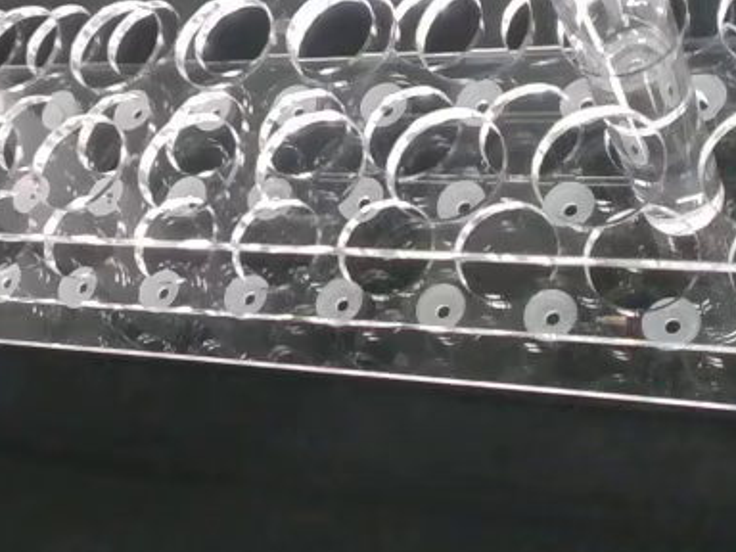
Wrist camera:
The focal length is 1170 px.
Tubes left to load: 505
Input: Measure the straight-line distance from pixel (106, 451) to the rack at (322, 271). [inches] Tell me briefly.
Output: The segment joining pixel (106, 451) and the rack at (322, 271) has a length of 2.6 in.
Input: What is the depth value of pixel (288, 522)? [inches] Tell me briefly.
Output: The depth of pixel (288, 522) is 9.6 in.
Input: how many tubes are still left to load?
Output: There are 505 tubes left to load.
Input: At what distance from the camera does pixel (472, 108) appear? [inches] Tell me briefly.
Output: Looking through the camera, pixel (472, 108) is about 10.2 in away.
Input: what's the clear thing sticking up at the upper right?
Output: a test tube
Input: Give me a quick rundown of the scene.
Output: A clear plastic rack with rows of round holes runs across the frame, with frosted discs with small holes showing below them. A transparent tube stands at a tilt on the right side. The surface in front is dark and empty.
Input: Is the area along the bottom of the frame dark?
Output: Yes, the bottom of the frame is dark.
